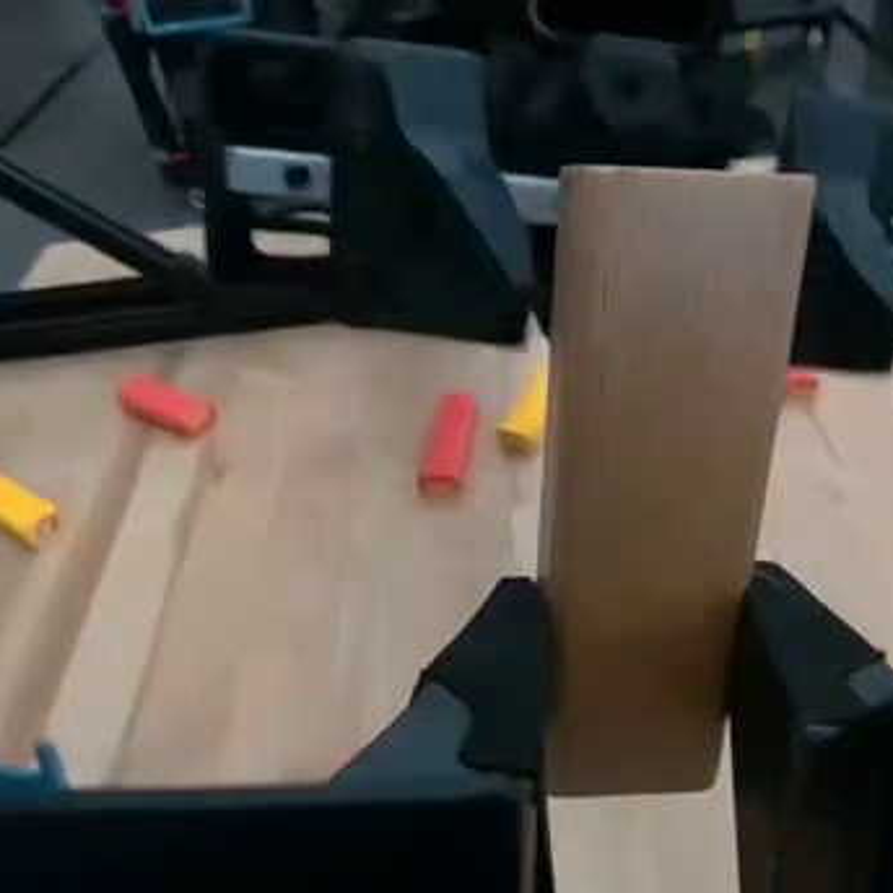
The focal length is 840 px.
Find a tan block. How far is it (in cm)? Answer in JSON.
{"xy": [665, 455], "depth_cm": 9.0}
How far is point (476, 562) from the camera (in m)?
0.448
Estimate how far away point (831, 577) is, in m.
0.414
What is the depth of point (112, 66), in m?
3.609
